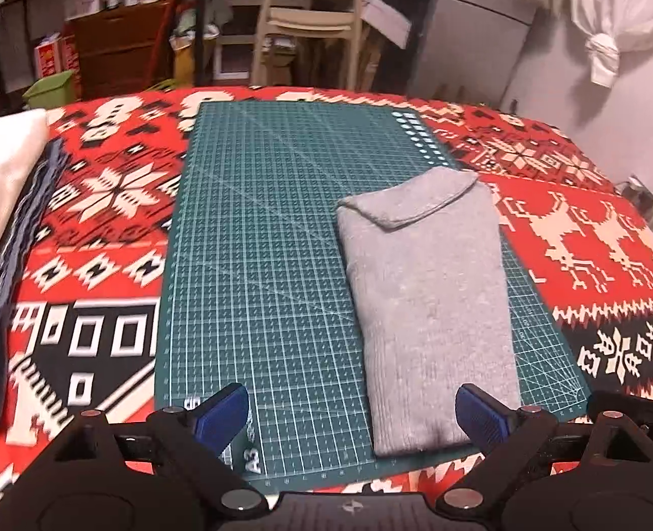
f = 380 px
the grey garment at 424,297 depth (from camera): 22.2 cm
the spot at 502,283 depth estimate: 24.7 cm
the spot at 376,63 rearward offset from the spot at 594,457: 151.2 cm
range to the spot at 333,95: 50.7 cm
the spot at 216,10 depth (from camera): 140.4 cm
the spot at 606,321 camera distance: 27.9 cm
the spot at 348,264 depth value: 25.6 cm
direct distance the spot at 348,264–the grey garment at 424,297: 5.9 cm
